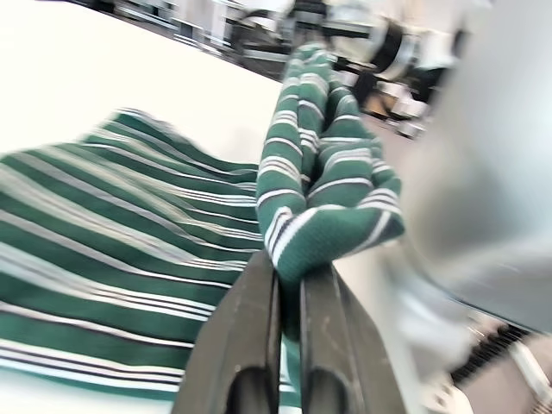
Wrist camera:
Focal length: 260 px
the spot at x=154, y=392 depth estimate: 122 millimeters
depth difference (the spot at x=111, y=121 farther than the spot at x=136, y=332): 115 millimeters
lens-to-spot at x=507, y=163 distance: 154 millimeters
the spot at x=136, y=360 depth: 125 millimeters
